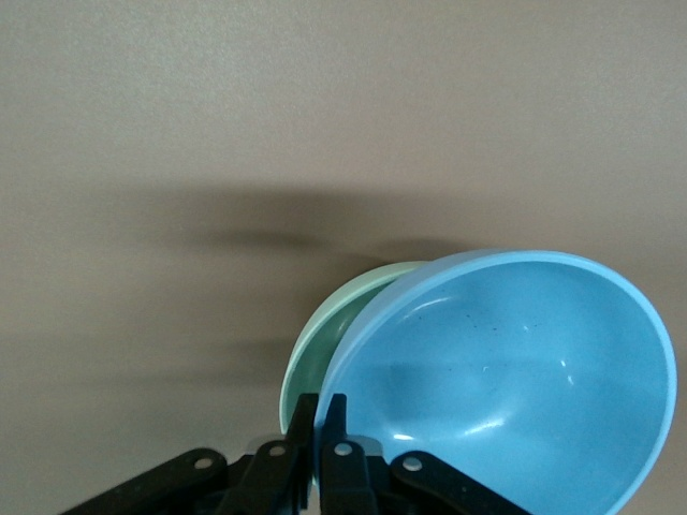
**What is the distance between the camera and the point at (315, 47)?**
19.4 centimeters

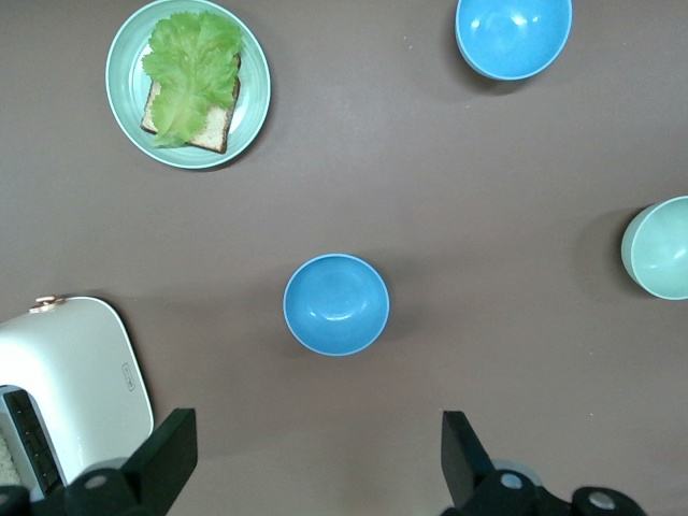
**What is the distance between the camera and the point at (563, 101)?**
54.3 centimeters

